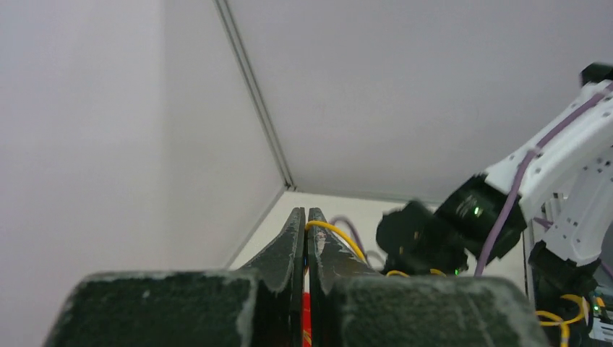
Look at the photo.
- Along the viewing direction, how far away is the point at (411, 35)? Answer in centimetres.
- 70.0 centimetres
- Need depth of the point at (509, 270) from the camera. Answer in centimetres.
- 66.1 centimetres
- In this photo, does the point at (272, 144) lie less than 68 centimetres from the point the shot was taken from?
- No
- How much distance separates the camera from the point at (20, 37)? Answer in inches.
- 19.3 inches
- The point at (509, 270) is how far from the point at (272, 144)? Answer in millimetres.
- 750 millimetres
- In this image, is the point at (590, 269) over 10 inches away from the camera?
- Yes
